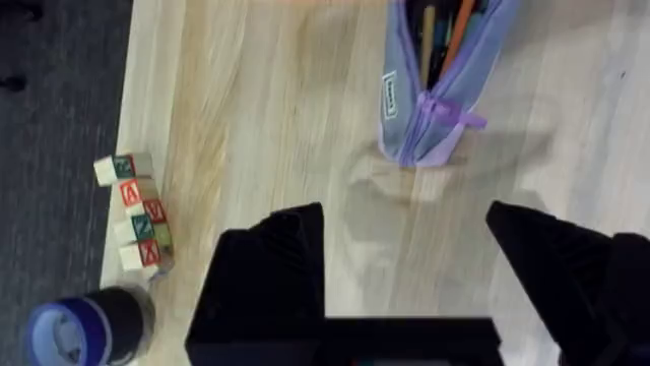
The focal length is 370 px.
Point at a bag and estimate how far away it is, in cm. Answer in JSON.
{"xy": [428, 116], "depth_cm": 29.0}
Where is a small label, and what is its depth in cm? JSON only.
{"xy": [389, 77], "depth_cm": 32.9}
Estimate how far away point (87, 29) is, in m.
1.708
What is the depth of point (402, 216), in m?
0.388
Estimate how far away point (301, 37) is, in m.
0.417
